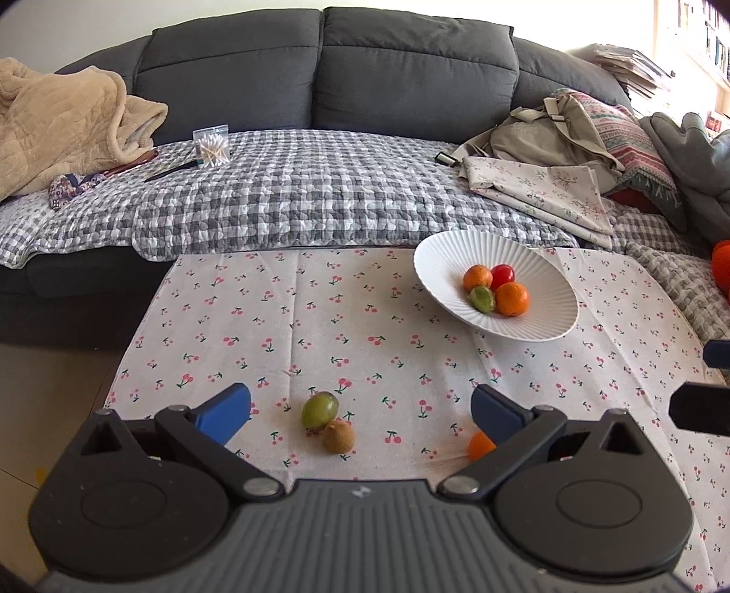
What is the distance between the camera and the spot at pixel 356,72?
30.9 inches

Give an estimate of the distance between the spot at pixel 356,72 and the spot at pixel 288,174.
20.6 inches

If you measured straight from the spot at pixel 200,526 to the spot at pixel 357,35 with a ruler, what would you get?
43.2 inches

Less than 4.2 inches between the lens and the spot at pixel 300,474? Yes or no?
no

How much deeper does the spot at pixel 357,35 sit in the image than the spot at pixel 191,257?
12.1 inches

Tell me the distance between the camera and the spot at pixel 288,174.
20.3 inches

